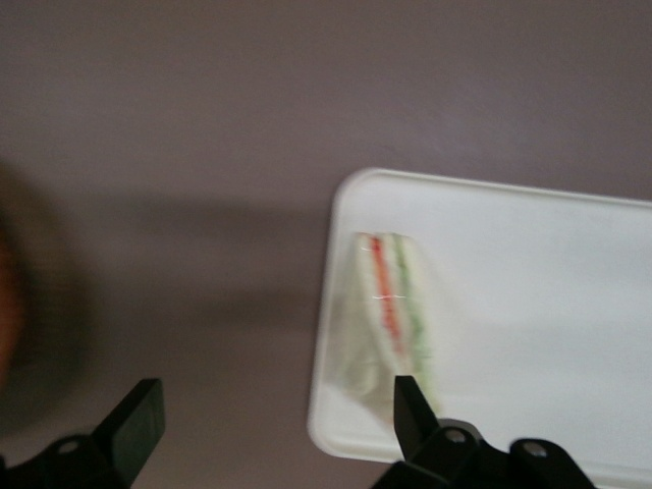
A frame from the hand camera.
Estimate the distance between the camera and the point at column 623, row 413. 14.3in
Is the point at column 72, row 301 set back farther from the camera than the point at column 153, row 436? yes
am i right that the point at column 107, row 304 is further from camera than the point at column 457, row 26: yes
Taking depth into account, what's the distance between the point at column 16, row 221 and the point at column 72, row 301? 3.3in
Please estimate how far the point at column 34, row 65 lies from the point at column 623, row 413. 23.6in
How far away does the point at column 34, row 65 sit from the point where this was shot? 12.8in
